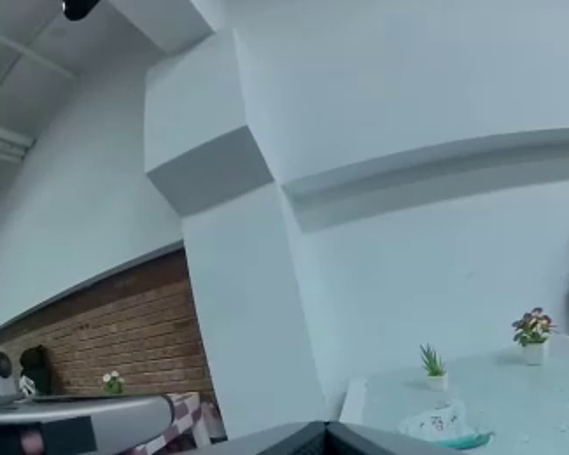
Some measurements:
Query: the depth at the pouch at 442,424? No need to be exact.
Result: 33cm
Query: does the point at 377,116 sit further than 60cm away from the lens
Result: yep
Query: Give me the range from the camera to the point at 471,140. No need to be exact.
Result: 75cm
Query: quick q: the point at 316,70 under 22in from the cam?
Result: nope
